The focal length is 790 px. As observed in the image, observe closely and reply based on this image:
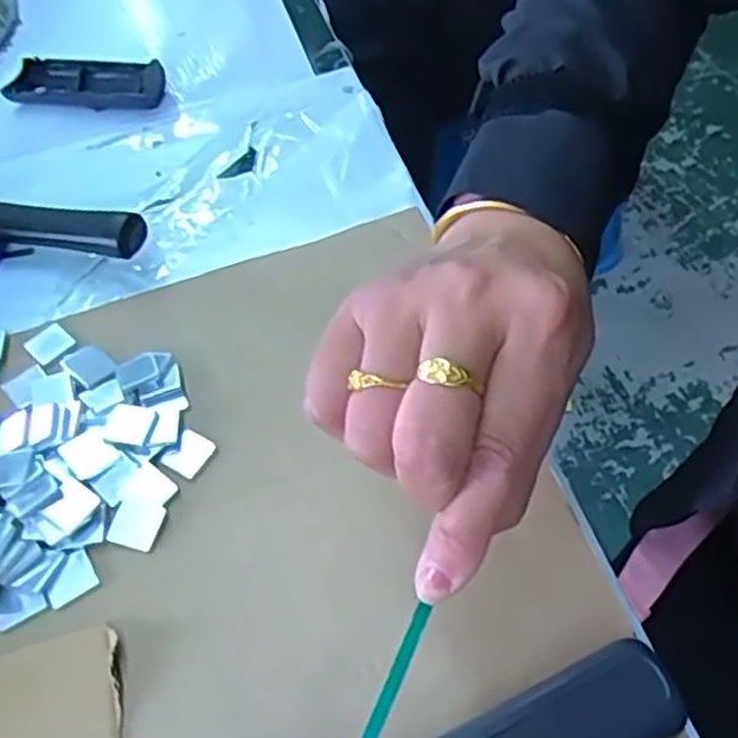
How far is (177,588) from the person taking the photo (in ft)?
1.12

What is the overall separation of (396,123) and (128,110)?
15.01 inches

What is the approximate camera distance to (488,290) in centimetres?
23.2

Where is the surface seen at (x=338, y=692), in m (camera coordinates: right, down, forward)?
(-0.012, 0.125, 0.308)

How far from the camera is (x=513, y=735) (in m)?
0.26

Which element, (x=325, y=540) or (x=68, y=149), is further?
(x=68, y=149)

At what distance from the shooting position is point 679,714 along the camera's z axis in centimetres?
26.3

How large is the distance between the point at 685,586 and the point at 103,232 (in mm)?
370

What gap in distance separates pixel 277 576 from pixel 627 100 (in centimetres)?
24.8

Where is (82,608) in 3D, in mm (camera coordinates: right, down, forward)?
(-119, 100, 340)

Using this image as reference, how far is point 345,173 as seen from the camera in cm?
48.2

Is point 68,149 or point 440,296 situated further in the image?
point 68,149

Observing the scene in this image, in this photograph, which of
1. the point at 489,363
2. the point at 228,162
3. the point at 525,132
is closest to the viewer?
the point at 489,363

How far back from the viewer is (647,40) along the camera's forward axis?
13.17 inches

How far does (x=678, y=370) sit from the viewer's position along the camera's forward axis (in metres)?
1.22

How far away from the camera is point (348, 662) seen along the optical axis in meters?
0.32

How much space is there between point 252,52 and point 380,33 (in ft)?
0.85

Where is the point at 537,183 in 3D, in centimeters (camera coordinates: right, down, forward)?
(6.4, -7.1, 29.9)

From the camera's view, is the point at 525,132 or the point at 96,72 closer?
the point at 525,132

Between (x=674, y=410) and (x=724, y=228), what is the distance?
1.284 feet

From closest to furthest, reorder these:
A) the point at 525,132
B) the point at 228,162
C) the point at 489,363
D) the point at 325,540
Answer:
the point at 489,363 → the point at 525,132 → the point at 325,540 → the point at 228,162

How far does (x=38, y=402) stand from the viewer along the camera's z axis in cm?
39.8

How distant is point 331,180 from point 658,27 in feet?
0.69
